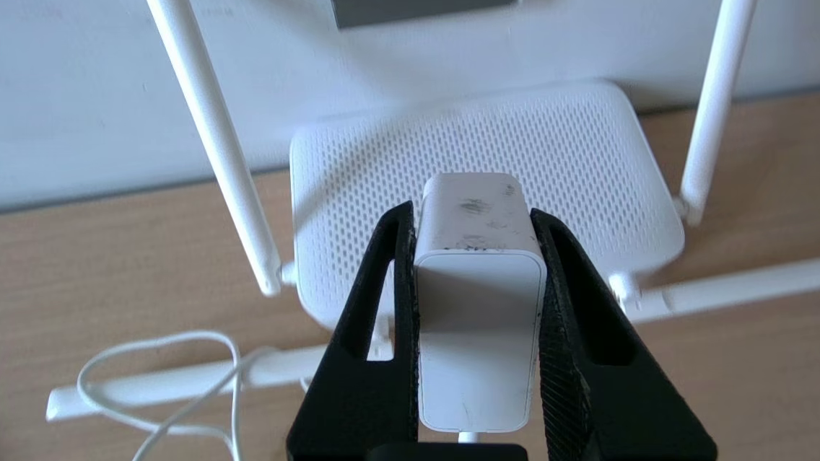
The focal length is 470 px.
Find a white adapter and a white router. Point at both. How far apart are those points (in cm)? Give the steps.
White adapter: pixel (480, 267), depth ≈ 10.3 cm
White router: pixel (554, 135), depth ≈ 23.8 cm
Gap in the image plane ≈ 8.0 cm
Depth gap = 23.8 - 10.3 = 13.5 cm
Distance = sqrt(gap in the image plane^2 + depth gap^2) = sqrt(8.0^2 + 13.5^2) = 15.7 cm
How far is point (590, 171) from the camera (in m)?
0.23
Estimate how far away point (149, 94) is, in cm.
22.2
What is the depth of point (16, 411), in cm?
23.8
